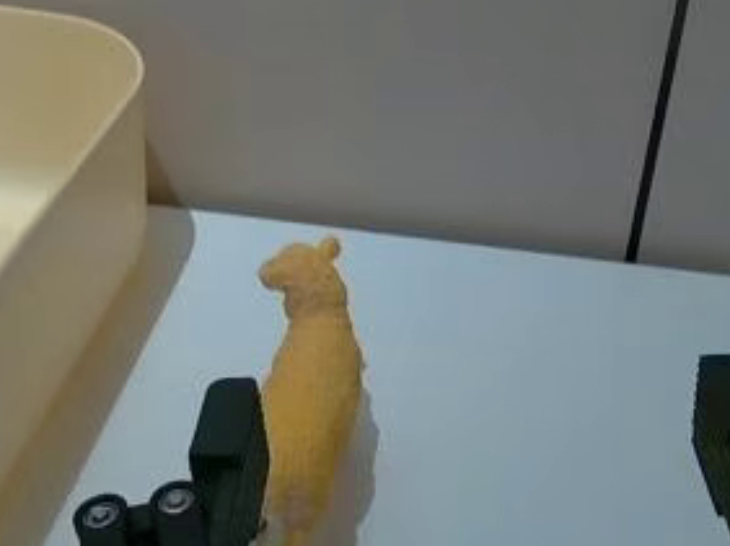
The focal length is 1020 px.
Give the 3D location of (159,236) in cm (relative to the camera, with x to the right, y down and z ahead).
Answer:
(-8.4, -1.6, 43.2)

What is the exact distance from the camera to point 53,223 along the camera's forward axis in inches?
11.92

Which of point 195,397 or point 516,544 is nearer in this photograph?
point 516,544

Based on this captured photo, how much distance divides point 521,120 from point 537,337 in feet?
0.290

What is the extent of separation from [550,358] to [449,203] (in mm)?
90

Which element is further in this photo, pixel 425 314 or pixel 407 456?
pixel 425 314

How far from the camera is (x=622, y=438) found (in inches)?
14.00

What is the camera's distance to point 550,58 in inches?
15.29

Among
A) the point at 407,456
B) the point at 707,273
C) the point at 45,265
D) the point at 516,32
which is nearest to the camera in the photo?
the point at 45,265

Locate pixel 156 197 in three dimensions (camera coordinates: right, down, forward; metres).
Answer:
(-0.091, -0.034, 0.459)

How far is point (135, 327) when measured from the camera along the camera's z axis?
387mm

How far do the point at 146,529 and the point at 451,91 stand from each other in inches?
11.07

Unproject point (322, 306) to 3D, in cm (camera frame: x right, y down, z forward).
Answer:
(-1.2, 0.9, 30.6)

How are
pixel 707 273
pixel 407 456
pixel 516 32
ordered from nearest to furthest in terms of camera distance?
pixel 407 456
pixel 516 32
pixel 707 273

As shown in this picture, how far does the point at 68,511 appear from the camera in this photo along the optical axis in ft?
1.062

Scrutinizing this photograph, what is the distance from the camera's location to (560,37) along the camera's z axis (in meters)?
0.382

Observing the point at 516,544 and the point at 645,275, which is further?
the point at 645,275

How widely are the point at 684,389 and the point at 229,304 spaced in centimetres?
17.5

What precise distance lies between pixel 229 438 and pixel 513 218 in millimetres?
289

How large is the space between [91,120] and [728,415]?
310 mm

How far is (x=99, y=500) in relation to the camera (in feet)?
0.519

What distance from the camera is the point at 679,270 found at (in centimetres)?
43.6

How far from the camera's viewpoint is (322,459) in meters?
0.275
